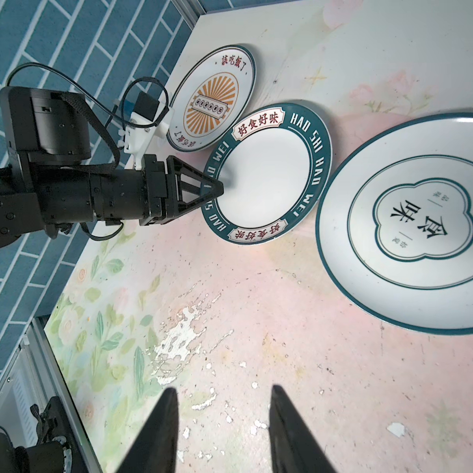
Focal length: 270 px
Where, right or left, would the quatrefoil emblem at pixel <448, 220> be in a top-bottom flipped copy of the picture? right
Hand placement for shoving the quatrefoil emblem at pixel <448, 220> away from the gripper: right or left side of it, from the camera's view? left
